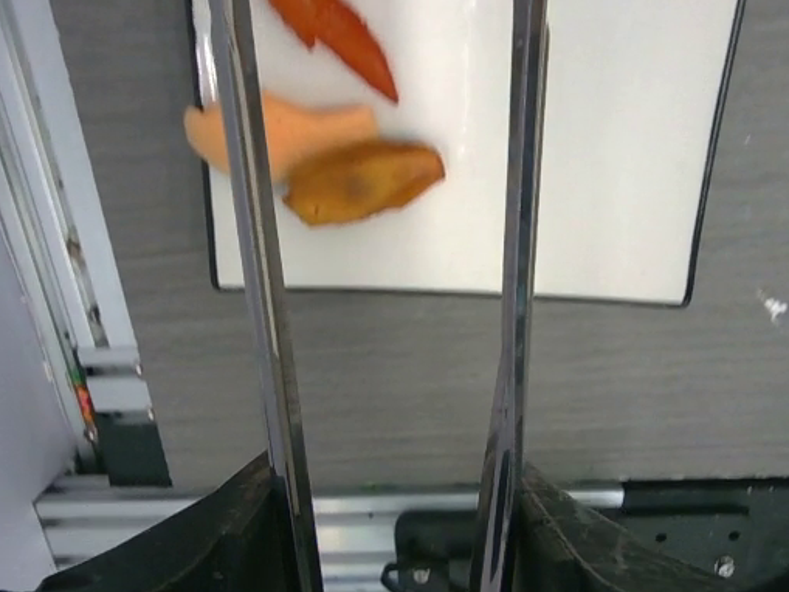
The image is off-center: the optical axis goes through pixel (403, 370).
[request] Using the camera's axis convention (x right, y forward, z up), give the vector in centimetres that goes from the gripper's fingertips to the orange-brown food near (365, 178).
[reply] -1.4, 12.8, 9.7
